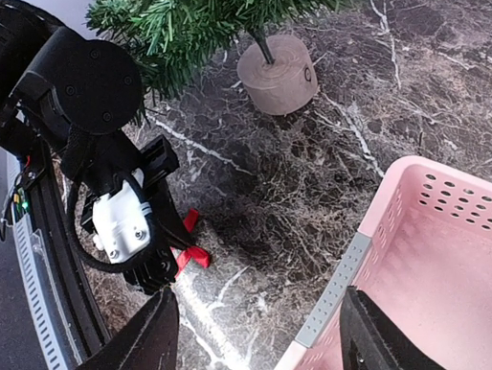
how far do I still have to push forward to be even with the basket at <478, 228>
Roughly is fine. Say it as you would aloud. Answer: Eleven centimetres.
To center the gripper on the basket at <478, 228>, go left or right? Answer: Right.
